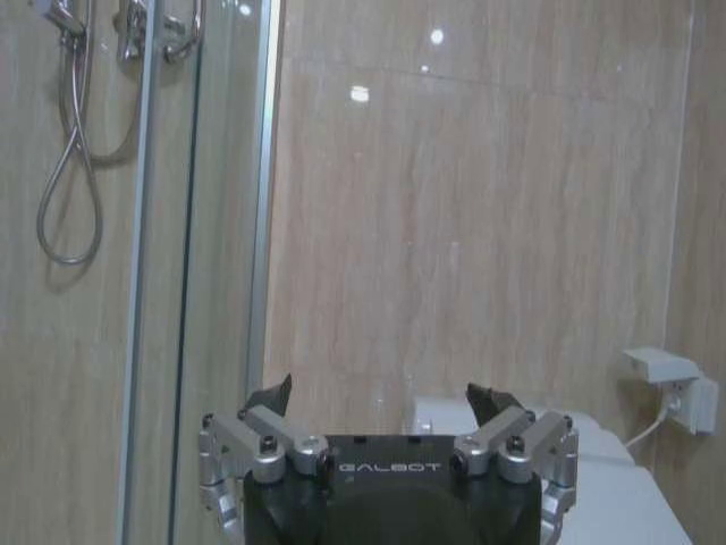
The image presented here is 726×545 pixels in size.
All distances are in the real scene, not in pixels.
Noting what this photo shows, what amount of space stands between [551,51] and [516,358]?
603mm

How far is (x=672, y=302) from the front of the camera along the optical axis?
3.025ft

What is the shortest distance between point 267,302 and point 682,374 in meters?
0.97

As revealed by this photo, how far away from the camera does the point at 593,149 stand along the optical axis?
0.93m

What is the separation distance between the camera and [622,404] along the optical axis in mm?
929

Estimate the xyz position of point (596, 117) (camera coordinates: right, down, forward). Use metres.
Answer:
(0.602, -0.306, 0.938)

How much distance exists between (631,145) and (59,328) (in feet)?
4.69

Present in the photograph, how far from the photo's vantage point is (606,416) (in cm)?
93.1

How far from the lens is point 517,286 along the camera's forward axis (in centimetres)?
93.8

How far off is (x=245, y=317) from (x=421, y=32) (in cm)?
69.1

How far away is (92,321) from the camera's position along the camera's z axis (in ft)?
2.82

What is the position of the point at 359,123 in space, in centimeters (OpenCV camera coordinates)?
(-0.9, -29.2, 93.8)

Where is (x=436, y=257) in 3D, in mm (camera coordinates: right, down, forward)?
(189, -37, 945)

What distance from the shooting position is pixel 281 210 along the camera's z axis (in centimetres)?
91.7

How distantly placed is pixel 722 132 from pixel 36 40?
1612 millimetres

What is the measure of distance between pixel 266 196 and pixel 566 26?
2.762 ft

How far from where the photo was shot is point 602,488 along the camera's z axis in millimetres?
586

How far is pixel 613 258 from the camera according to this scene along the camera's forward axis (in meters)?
0.92

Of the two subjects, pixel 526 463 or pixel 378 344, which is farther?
pixel 378 344
